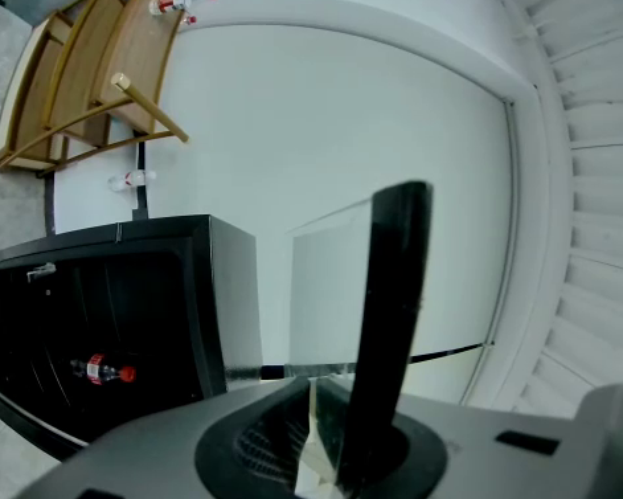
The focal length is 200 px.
Q: Estimate the real-world distance between the point at (486, 195) and the point at (323, 103).
Options: 102.9 cm | 49.6 cm
A: 102.9 cm
Q: Find the depth of the point at (322, 166).
Options: 82.8 cm | 122.7 cm
A: 82.8 cm
Q: Estimate the distance from the camera to the point at (401, 151).
Options: 28.6 cm | 16.5 cm | 49.7 cm | 86.3 cm
A: 86.3 cm
Q: If you stretched a string from the point at (426, 320) straight to the point at (462, 171), how long would it be?
Options: 86.3 cm | 182.9 cm
A: 86.3 cm
Q: Compute the depth of the point at (486, 195) in camera coordinates.
Options: 163.5 cm | 95.8 cm
A: 95.8 cm
Q: Camera-to-point at (462, 171) range?
Options: 91.8 cm | 52.9 cm | 276.7 cm | 159.4 cm
A: 91.8 cm
Q: In terms of depth, which comes first from the camera: the point at (367, 162) or the point at (426, 320)?
Options: the point at (367, 162) | the point at (426, 320)
A: the point at (367, 162)
